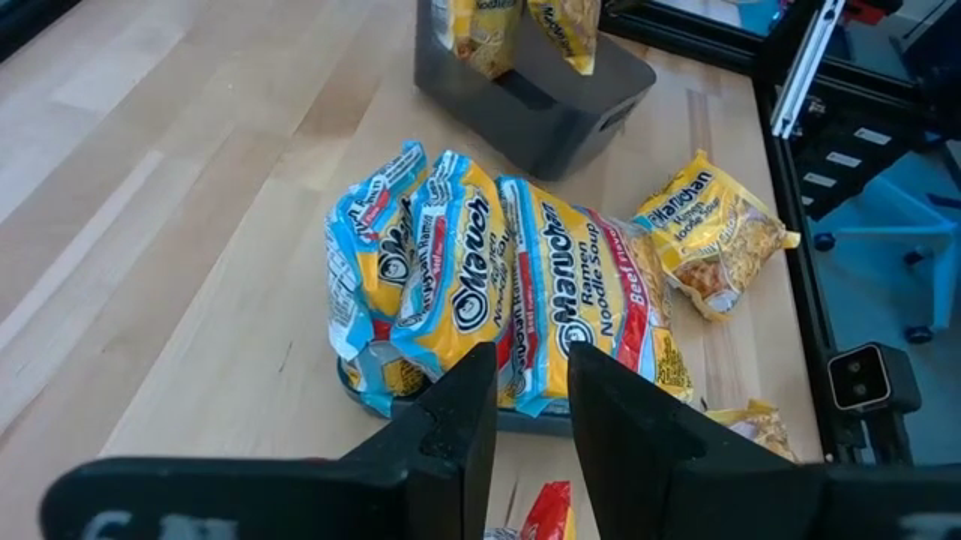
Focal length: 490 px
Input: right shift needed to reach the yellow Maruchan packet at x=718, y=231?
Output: yes
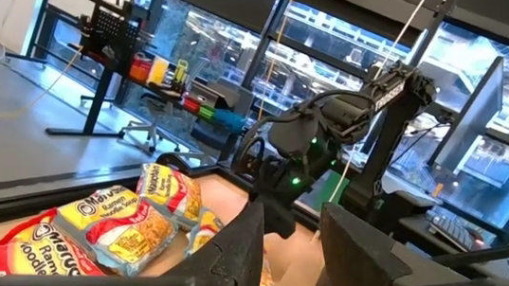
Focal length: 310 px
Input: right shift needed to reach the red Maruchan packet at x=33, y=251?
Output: no
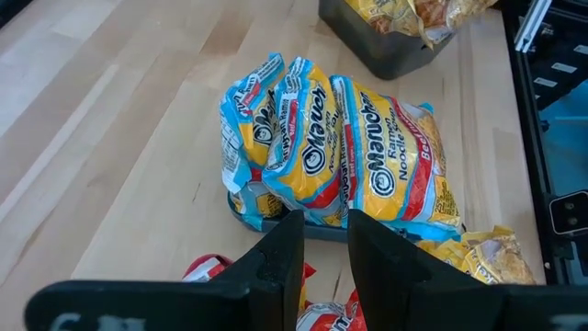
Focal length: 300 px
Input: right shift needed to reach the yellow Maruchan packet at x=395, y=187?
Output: yes
